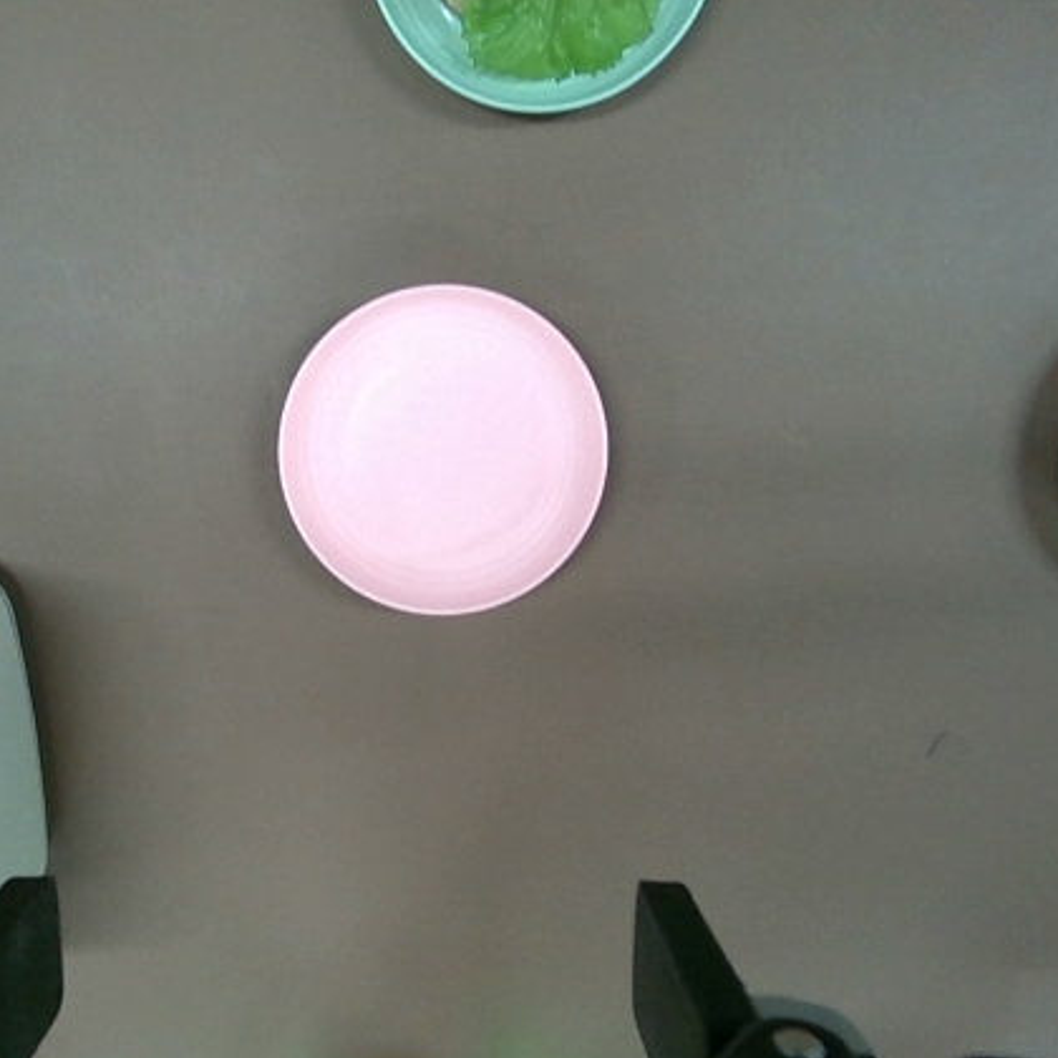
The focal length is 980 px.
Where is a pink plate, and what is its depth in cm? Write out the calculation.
Position in the image: (442, 442)
Opposite edges: (443, 285), (443, 613)
Apparent size = 613 - 285 = 328 px
Actual size ≈ 19.9 cm
Depth = focal length * actual size / apparent size = 980 * 19.9 / 328 = 59.5 cm
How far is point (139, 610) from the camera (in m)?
0.645
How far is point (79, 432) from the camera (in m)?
0.619
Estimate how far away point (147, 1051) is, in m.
0.720
